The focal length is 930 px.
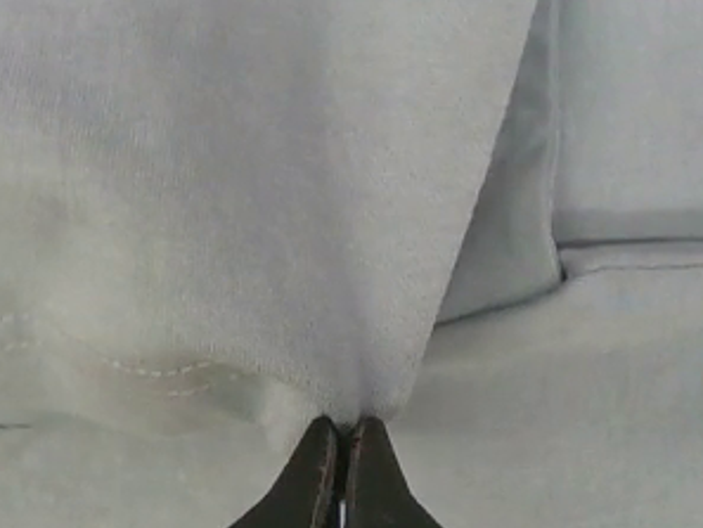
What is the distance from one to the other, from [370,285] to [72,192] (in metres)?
0.049

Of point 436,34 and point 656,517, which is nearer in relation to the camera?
point 436,34

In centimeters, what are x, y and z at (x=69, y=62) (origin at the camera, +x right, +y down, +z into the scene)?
(-4.4, -3.1, 14.8)

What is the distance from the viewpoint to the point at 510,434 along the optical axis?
0.189 m

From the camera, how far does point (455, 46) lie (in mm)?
155

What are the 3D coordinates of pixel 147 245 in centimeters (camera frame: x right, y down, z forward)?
(-3.1, -0.3, 14.5)

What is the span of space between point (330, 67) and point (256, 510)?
0.079m

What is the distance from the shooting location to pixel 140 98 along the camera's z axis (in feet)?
0.486

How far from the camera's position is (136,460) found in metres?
0.202

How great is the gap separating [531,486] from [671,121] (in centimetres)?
7.8

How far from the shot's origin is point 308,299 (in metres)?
0.147

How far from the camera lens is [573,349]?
0.183 metres

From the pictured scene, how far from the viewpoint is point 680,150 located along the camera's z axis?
0.562ft

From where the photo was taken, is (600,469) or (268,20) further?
(600,469)

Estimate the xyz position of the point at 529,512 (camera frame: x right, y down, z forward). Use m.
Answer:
(0.038, 0.052, 0.192)

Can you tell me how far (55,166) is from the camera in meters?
0.146

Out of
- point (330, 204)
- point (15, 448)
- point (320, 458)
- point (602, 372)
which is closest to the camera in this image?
point (320, 458)

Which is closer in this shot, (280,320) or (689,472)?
(280,320)

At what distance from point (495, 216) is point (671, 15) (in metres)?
0.047

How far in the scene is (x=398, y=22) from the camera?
0.156m

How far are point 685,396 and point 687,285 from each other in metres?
0.023

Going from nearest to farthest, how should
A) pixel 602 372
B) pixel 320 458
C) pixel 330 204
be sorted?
1. pixel 320 458
2. pixel 330 204
3. pixel 602 372

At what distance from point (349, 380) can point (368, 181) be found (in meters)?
0.033
